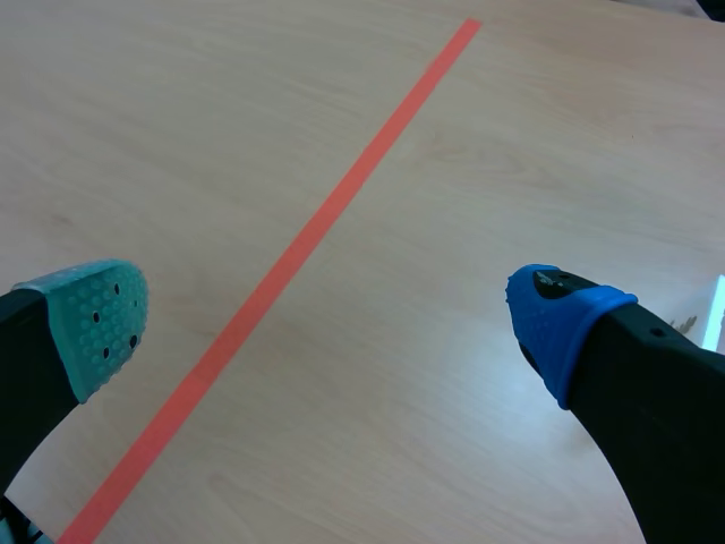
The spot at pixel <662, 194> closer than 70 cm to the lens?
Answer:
yep
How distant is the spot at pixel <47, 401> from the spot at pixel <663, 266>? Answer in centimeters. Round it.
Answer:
Close to 38 cm.
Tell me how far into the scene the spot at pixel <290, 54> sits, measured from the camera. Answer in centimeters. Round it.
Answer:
Around 50 cm.
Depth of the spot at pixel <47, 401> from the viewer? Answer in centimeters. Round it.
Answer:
Depth: 8 cm.
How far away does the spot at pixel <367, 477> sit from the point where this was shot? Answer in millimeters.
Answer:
Roughly 281 mm from the viewpoint.
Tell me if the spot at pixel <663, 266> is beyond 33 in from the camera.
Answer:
nope
